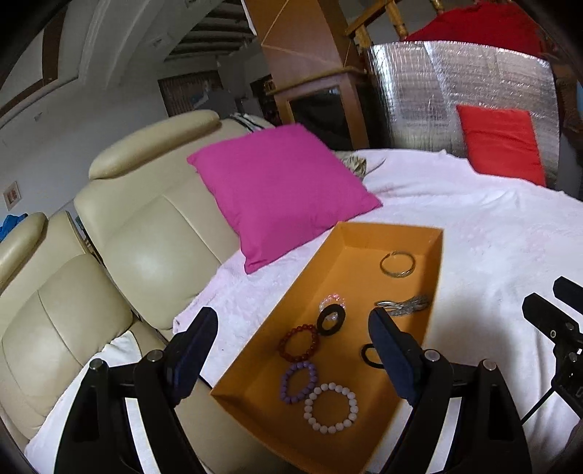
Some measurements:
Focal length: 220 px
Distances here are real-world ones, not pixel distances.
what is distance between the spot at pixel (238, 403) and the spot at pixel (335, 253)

0.304 meters

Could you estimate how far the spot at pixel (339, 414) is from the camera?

0.202 meters

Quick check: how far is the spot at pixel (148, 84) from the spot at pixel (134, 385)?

4.868 meters

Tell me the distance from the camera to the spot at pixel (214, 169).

0.501 meters

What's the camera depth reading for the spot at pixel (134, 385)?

0.054 meters

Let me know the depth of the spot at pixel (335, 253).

0.416 meters

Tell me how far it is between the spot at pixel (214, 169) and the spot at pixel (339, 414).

0.545 meters

